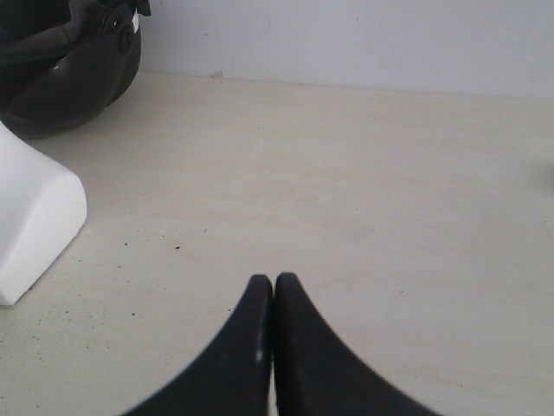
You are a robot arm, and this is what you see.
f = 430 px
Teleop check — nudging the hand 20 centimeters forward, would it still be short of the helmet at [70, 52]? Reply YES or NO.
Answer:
YES.
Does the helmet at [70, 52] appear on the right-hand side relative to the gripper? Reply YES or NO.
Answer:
NO.
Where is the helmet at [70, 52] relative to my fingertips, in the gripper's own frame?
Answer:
19.9 centimeters to the left / 5.0 centimeters up / 34.8 centimeters forward.
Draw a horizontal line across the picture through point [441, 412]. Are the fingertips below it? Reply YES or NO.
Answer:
NO.
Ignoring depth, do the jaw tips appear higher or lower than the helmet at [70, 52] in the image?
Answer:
Lower.
